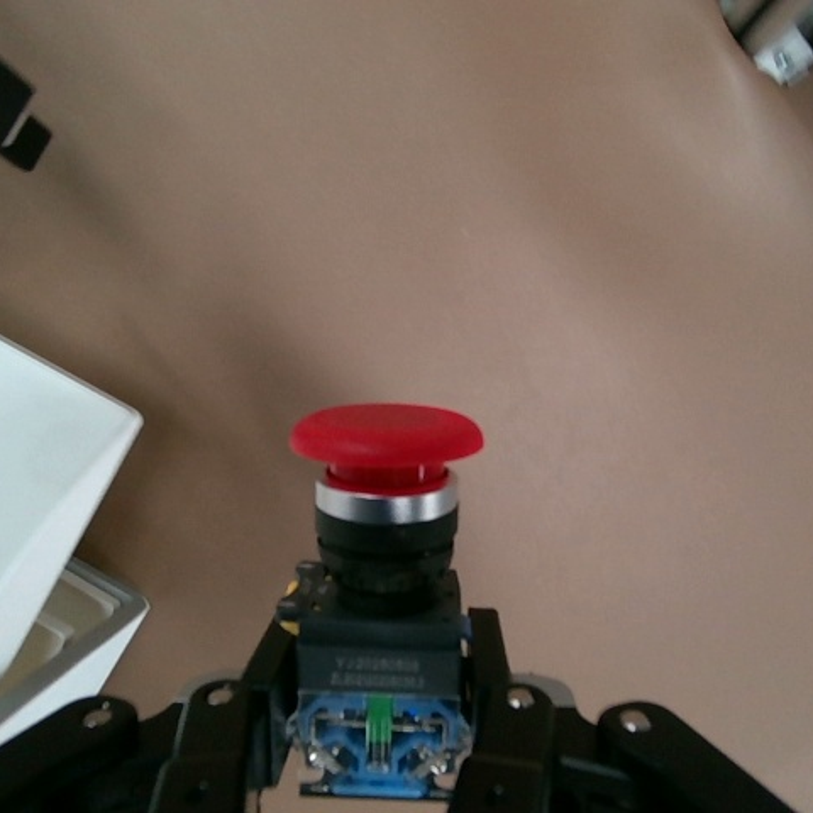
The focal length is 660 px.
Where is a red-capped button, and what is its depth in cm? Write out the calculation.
Position in the image: (380, 447)
Endpoints: (292, 448), (480, 448)
Size in pixels = 480 - 292 = 188 px
Actual size: about 3.8 cm
Distance from the camera = focal length * actual size / size in pixels = 660 * 3.8 / 188 = 13.3 cm
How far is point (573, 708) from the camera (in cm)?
12.5
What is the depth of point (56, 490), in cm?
30.3
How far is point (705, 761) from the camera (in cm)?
9.9
